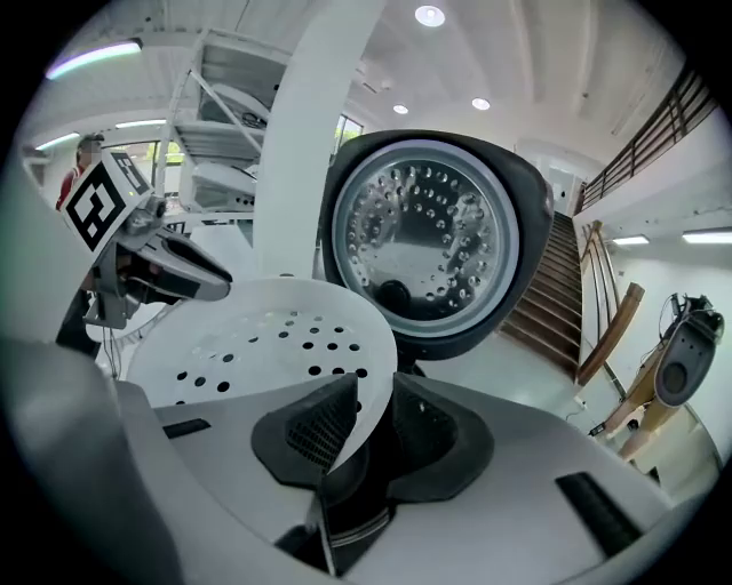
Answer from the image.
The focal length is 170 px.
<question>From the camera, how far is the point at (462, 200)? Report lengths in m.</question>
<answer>0.146 meters</answer>
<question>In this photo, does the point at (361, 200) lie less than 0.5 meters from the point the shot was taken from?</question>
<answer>yes</answer>
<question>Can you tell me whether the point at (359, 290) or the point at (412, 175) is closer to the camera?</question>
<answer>the point at (412, 175)</answer>
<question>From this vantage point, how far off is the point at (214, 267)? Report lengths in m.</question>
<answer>0.153 meters</answer>
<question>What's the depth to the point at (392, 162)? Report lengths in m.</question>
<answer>0.166 meters</answer>
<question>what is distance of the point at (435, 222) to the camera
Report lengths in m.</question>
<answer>0.169 meters</answer>
